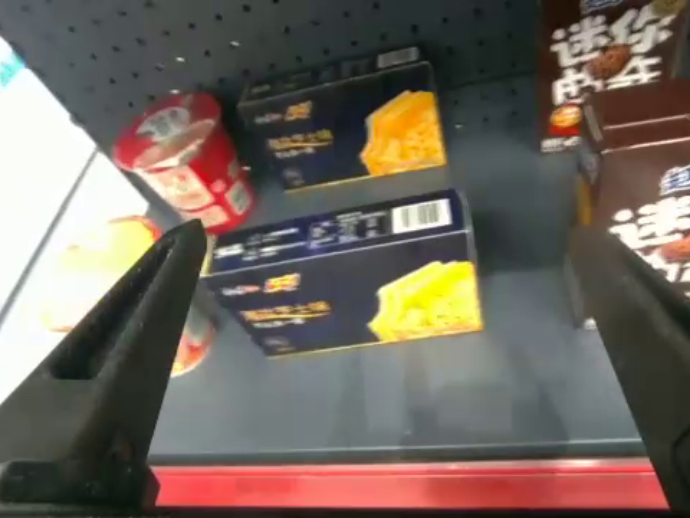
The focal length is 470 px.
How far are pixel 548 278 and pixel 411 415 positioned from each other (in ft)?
0.45

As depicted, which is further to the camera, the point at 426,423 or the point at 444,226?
the point at 426,423

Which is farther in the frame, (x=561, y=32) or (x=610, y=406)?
(x=561, y=32)

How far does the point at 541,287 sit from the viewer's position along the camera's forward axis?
33.0cm

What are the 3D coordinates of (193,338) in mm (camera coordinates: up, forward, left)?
(-61, 359, 115)

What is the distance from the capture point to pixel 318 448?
1.006 feet

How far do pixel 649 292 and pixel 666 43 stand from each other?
31.2cm

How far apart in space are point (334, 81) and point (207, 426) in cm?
27.8

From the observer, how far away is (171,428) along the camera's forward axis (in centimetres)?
34.6

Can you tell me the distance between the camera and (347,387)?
0.33 m

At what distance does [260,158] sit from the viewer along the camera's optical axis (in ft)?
1.55

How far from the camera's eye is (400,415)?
30.4 centimetres

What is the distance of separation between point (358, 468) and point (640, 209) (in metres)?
0.22

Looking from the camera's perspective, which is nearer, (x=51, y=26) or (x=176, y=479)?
(x=176, y=479)

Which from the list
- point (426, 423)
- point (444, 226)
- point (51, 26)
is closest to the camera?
point (444, 226)

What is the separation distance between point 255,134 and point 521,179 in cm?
23.1

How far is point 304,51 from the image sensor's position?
0.39 meters

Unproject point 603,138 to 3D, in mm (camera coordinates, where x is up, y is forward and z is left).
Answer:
(51, 197, -109)

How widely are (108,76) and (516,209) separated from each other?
0.37 m

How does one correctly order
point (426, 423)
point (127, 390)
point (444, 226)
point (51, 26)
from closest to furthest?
point (127, 390) < point (444, 226) < point (426, 423) < point (51, 26)

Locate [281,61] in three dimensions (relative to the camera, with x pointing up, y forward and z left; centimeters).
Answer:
(16.8, 40.2, 5.4)

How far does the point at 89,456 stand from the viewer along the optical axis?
68 mm

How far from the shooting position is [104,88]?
431 mm
